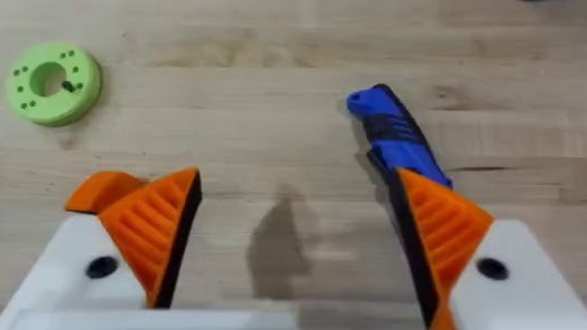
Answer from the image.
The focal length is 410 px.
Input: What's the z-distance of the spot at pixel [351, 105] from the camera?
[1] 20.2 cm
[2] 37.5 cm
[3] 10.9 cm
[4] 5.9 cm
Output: [2]
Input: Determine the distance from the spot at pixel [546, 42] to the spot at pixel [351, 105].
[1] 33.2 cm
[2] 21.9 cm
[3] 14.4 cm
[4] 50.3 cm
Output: [2]
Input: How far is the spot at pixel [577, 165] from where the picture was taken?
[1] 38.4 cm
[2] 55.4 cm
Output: [1]
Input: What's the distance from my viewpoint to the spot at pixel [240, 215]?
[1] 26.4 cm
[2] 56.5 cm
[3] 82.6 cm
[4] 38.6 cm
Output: [4]
